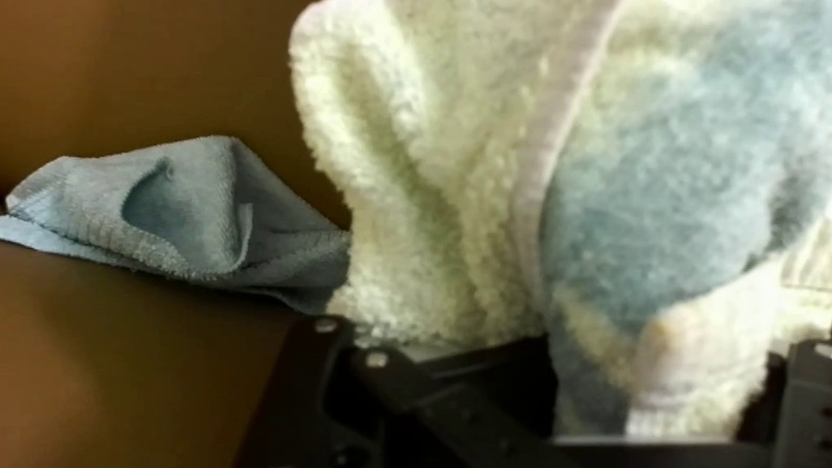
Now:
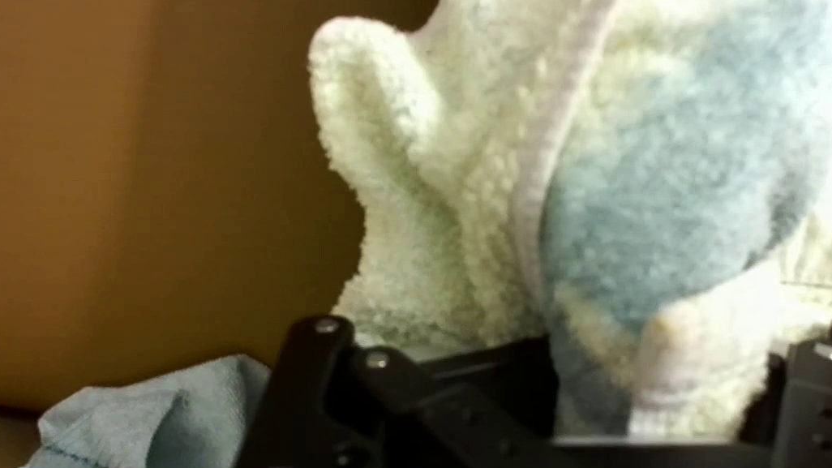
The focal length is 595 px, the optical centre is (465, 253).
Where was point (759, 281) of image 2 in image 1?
moved
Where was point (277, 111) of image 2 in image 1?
out of view
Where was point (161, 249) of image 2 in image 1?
[161, 8]
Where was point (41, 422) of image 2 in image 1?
[9, 199]
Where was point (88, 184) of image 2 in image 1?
out of view
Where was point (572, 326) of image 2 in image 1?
moved
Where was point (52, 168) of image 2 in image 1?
out of view
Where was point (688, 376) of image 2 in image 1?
moved
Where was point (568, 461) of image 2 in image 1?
on the gripper
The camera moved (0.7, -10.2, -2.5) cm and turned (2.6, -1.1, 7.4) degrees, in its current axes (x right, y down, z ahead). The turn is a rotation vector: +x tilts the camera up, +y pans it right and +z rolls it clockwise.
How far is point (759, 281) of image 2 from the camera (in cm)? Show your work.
Match in image 1: it moved, so can't triangulate
Depth ≈ 11.0 cm
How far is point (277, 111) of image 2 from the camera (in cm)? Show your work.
Match in image 1: out of view, so can't triangulate
Depth ≈ 37.0 cm
